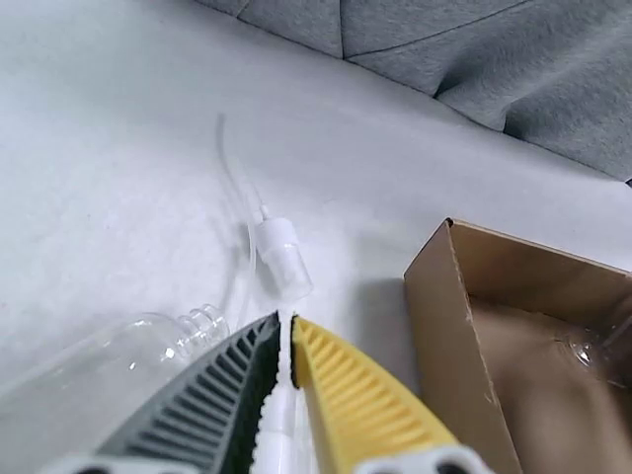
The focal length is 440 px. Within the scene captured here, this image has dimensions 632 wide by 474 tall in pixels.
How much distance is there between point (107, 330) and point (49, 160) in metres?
0.12

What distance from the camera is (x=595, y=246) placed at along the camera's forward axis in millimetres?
369

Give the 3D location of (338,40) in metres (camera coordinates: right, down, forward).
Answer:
(0.020, -0.189, 0.426)

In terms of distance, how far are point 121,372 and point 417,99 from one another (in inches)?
14.92

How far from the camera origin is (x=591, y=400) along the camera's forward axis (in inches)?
10.18

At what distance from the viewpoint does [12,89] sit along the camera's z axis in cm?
29.0

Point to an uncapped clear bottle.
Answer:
[118,360]

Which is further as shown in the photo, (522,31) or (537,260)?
(522,31)

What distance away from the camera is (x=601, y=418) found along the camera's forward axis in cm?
25.2

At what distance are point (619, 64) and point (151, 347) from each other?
38.7 centimetres

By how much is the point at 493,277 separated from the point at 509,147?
217mm

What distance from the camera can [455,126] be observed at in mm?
440

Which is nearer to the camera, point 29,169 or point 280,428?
point 280,428

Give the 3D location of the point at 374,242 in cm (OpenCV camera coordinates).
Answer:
(3.8, 0.2, 29.4)

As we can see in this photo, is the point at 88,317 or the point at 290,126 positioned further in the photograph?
the point at 290,126

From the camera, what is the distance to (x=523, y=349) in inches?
10.67

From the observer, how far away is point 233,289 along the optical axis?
236mm

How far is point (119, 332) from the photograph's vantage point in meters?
0.20
